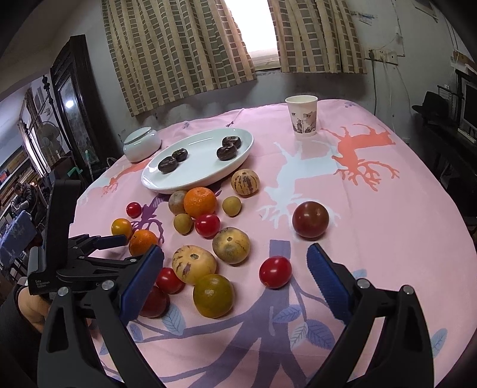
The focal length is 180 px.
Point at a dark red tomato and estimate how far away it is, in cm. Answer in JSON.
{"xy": [275, 270], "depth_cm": 15.0}
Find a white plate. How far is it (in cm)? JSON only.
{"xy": [202, 169], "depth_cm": 36.8}
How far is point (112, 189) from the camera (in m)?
0.431
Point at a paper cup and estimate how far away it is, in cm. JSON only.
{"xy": [302, 106], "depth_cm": 32.6}
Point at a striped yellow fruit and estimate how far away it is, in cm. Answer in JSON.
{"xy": [246, 182], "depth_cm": 25.9}
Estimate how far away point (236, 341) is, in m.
0.125
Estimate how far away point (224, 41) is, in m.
0.699
